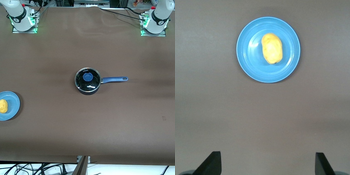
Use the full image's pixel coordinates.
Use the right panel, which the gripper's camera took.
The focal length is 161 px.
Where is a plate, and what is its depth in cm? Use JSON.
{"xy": [289, 59], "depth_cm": 51.5}
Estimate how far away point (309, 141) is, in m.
0.586
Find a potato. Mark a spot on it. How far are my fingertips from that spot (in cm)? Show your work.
Where the fingertips would meet: pixel (269, 156), depth ~ 16.4 cm
Potato: pixel (272, 48), depth ~ 47.2 cm
Ahead = object depth - fingertip depth = 47.2 - 16.4 = 30.8 cm
Right of the fingertips ~ -1.2 cm
Down from the fingertips ~ -20.4 cm
Straight-line distance = sqrt(ahead**2 + right**2 + down**2) = sqrt(30.8**2 + (-1.2)**2 + (-20.4)**2) = 37.0 cm
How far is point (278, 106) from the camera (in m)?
0.559
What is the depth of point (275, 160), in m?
0.603
